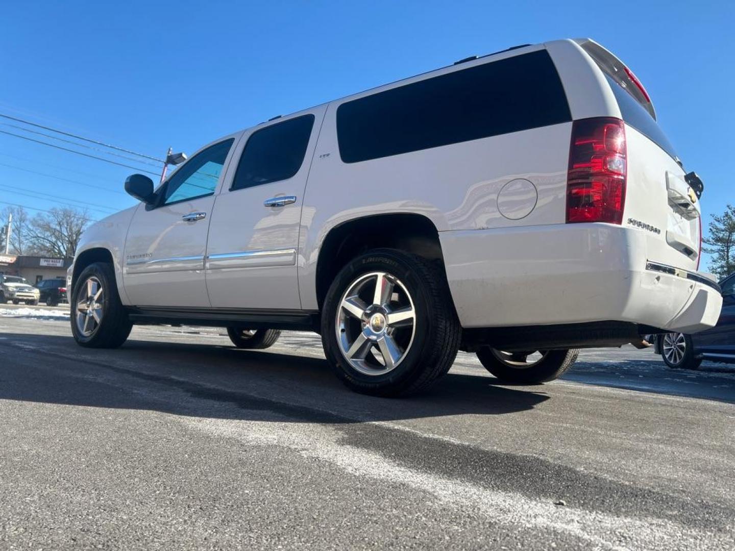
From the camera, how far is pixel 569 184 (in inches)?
111

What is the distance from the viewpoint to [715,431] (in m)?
3.04

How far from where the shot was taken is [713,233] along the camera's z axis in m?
42.9

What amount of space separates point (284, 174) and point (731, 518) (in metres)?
3.51

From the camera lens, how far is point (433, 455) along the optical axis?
218cm

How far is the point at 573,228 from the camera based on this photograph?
2.77 m

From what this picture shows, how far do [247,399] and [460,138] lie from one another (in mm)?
1965

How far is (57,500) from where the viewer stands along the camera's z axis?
163cm

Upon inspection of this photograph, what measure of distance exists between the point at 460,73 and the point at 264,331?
177 inches

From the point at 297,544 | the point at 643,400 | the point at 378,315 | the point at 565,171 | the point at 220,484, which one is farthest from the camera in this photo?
the point at 643,400

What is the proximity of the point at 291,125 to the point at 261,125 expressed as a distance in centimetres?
48

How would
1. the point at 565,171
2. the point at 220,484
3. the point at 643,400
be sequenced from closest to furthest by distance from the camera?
1. the point at 220,484
2. the point at 565,171
3. the point at 643,400

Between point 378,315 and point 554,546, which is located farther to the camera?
point 378,315

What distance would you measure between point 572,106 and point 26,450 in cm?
295

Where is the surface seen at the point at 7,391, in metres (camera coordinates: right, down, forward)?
(-2.10, 0.68, 3.26)

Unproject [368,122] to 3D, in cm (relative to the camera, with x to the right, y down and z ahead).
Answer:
(1, -106, 386)

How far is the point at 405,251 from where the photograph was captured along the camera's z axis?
3.48 meters

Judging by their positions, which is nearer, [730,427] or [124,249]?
[730,427]

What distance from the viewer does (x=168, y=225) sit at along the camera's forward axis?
5.24m

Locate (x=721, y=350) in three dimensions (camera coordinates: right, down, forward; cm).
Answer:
(512, 108, 806)

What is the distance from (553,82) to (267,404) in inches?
93.2

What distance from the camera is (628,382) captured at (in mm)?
5973

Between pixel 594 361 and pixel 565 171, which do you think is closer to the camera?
pixel 565 171
